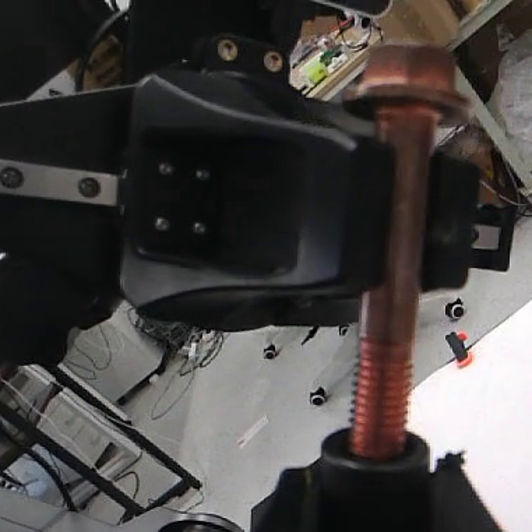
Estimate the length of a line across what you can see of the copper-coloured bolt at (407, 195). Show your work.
Real size ~ 6.0 cm
Edge pixels: (403, 449), (410, 45)
Size in pixels = sqrt((410 - 403)**2 + (449 - 45)**2) = 404 px
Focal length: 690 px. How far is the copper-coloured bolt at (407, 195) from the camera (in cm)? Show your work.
Depth = focal length * real size / size in pixels = 690 * 6.0 / 404 = 10.2 cm
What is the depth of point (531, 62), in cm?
257.7
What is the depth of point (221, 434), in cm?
295.2
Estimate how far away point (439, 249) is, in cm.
10.8
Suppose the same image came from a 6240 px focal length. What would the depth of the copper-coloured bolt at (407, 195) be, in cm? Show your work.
Depth = focal length * real size / size in pixels = 6240 * 6.0 / 404 = 92.7 cm
